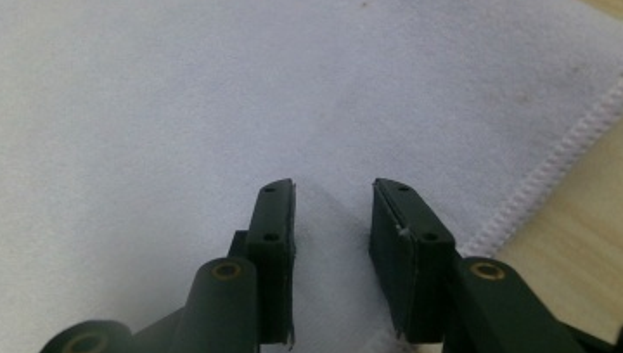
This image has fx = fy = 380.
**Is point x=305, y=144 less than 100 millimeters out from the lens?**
No

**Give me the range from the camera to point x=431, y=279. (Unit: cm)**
Depth: 7 centimeters.

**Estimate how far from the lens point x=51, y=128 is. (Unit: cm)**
Close to 16 centimeters.

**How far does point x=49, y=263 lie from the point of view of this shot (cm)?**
Maybe 12 centimeters.

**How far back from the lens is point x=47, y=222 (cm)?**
The camera is 13 centimeters from point x=47, y=222.

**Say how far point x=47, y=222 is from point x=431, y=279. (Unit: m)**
Close to 0.13 meters.

